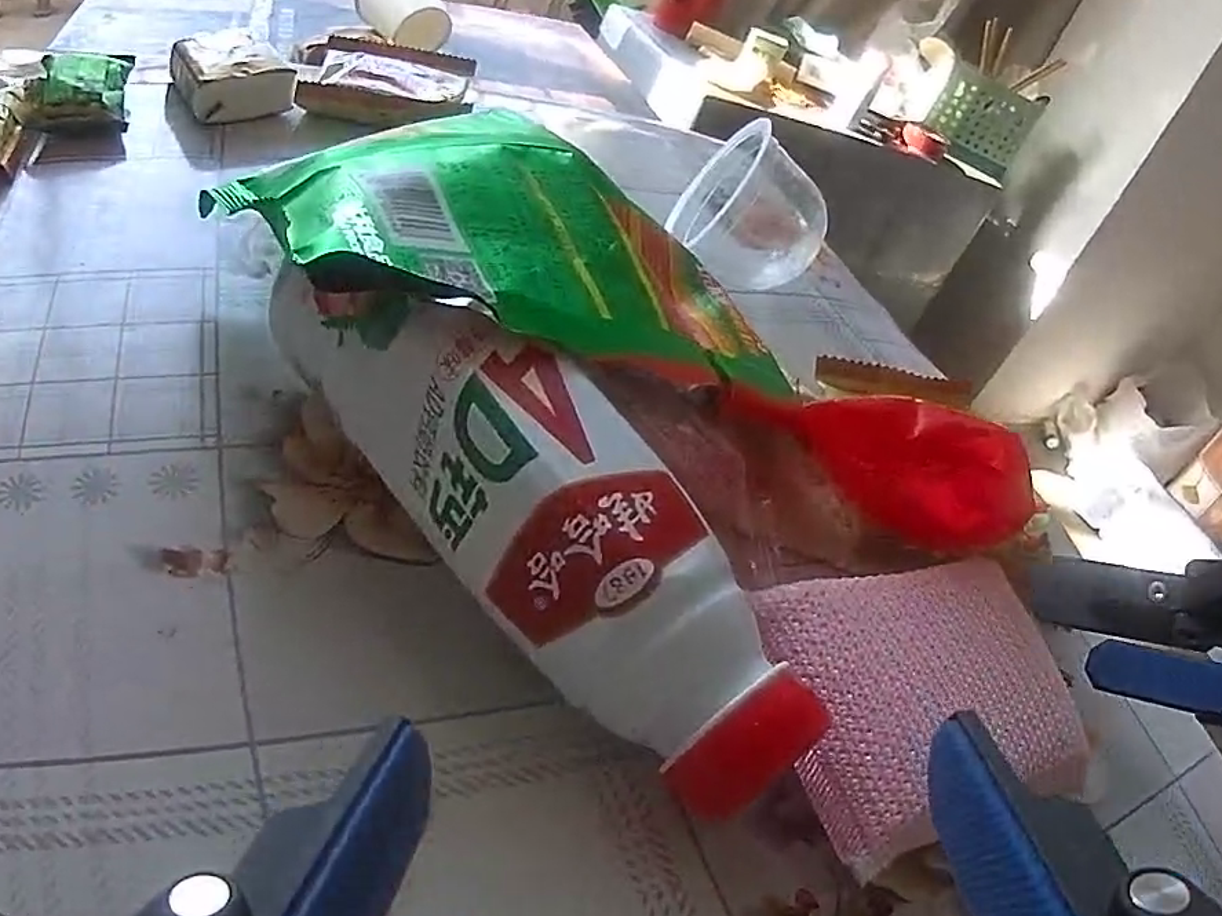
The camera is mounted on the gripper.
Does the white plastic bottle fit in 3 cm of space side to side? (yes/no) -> no
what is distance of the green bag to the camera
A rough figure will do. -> Depth: 22 cm.
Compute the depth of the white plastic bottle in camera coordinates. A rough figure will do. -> It's roughly 18 cm from the lens.
